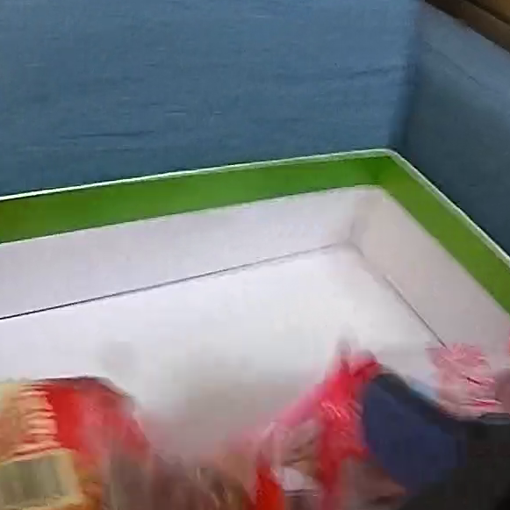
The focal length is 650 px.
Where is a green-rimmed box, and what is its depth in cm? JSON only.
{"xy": [210, 292], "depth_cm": 32.7}
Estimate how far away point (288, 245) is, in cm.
35.0
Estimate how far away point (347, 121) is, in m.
0.344
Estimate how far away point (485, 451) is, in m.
0.084
